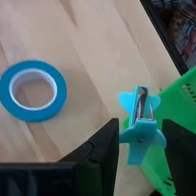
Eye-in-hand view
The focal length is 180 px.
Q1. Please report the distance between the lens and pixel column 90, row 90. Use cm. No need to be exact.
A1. 24 centimetres.

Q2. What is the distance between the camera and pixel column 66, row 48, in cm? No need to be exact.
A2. 24 centimetres.

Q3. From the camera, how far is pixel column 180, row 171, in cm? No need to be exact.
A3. 7 centimetres.

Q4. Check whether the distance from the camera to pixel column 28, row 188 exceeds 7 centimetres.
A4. No.

